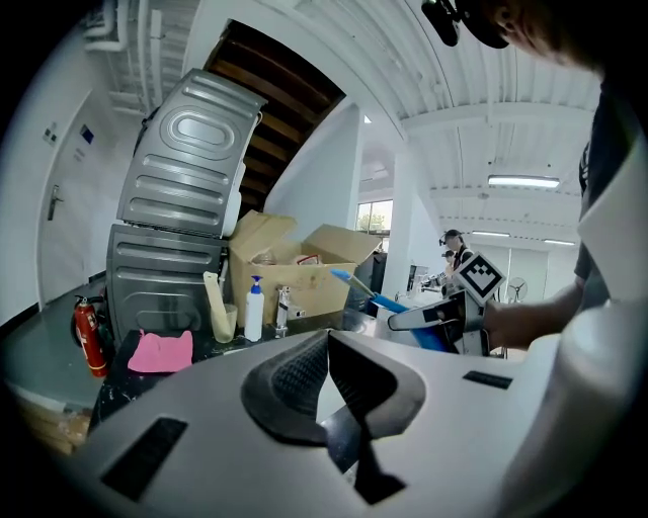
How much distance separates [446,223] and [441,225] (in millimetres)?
142

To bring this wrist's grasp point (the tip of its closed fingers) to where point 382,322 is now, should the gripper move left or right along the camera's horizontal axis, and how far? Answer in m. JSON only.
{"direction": "right", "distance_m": 0.294}

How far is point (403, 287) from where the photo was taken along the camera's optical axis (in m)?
1.597

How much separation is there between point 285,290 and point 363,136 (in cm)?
149.5

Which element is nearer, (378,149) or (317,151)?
(317,151)

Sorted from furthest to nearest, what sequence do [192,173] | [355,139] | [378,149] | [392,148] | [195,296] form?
[378,149], [392,148], [355,139], [195,296], [192,173]

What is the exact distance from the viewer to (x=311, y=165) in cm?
155.8

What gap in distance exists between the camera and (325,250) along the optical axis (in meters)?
1.009

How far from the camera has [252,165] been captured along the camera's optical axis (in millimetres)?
1584

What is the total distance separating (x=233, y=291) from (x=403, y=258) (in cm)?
160.3

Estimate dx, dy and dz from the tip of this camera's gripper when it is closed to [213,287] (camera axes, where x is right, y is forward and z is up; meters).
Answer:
(-0.292, 0.228, -0.026)

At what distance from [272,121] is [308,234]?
1252mm

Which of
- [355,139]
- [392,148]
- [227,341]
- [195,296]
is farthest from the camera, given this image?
[392,148]

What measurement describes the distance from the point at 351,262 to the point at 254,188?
1761mm

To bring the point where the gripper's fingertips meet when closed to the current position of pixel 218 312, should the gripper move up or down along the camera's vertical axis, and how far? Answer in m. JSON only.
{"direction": "down", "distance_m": 0.098}

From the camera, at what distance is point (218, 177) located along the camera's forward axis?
0.557m

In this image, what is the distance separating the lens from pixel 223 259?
67.6cm

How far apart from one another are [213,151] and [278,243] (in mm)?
721

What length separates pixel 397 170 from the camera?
1701 mm

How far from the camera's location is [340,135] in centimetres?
127.6

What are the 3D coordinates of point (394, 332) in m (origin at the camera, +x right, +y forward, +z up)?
(0.315, 0.607, -0.339)

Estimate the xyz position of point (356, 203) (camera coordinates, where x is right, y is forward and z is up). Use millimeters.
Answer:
(269, 1188, 431)

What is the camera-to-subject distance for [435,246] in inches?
190.41

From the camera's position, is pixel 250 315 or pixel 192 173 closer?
pixel 250 315

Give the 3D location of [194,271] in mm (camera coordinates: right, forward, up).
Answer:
(-553, 540, -64)

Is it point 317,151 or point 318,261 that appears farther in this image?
point 317,151

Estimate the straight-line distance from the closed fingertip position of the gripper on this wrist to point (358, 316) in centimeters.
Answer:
75.1
